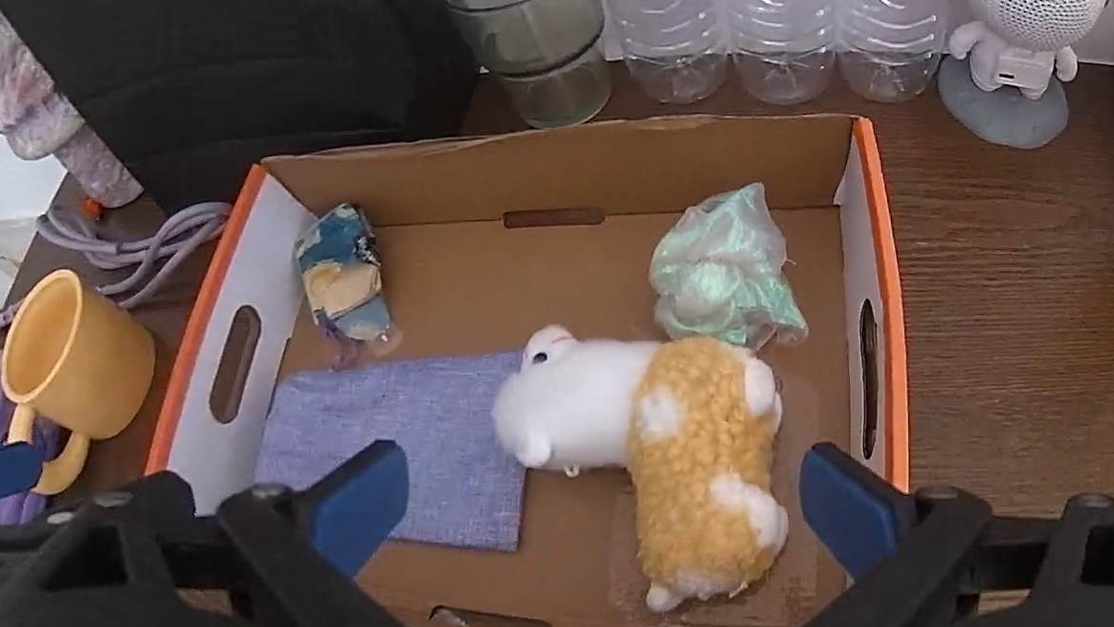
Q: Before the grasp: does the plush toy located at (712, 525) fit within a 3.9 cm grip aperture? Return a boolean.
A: False
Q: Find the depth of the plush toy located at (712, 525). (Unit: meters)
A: I'd estimate 0.244 m.
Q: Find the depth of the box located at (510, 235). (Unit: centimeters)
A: Its depth is about 39.3 cm.
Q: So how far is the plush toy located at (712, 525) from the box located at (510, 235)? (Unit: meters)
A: Around 0.208 m.
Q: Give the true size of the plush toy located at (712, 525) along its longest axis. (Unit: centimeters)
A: Probably 10.0 cm.
